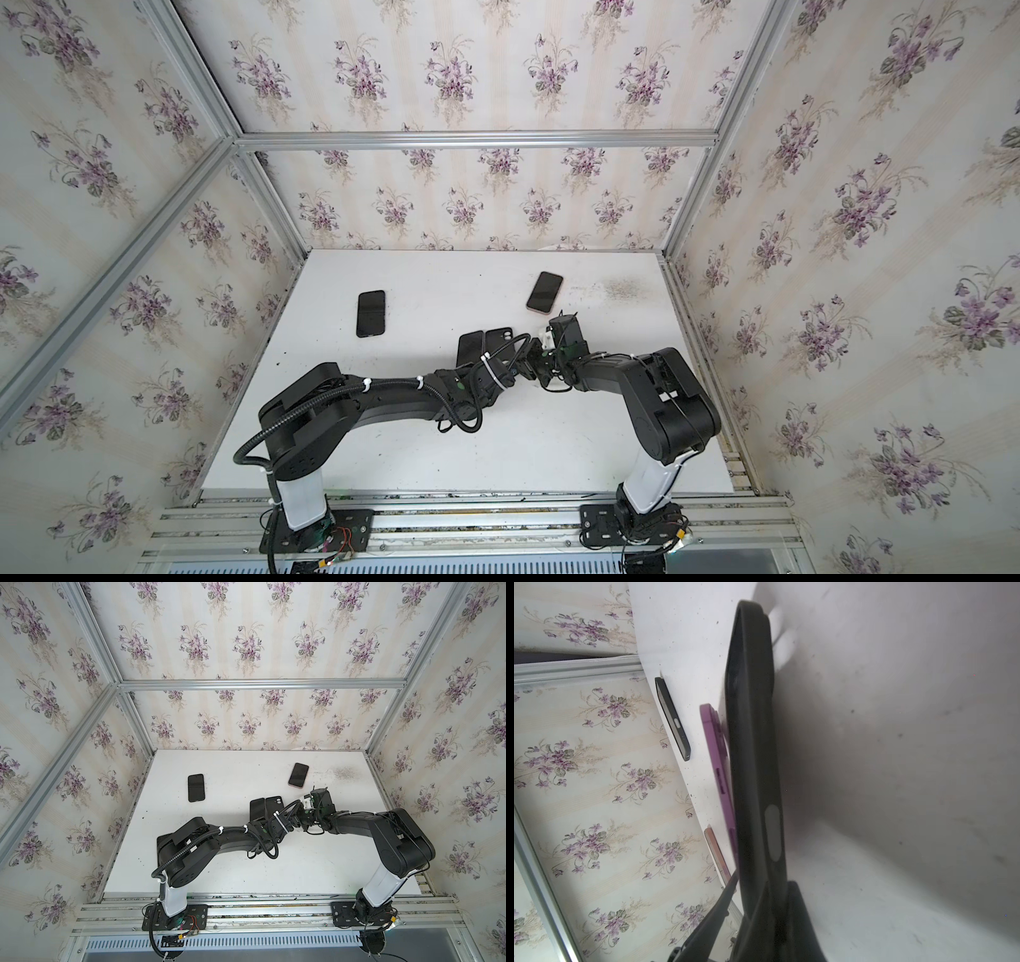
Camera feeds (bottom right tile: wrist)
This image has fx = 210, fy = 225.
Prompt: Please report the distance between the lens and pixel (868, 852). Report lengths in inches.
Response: 3.9

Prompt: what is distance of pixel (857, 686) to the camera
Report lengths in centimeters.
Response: 7.5

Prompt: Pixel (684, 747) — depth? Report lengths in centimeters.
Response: 40.9

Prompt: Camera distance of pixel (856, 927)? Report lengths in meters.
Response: 0.128

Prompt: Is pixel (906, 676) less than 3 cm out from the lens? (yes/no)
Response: No

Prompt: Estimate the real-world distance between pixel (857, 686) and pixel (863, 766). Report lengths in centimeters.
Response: 2.9

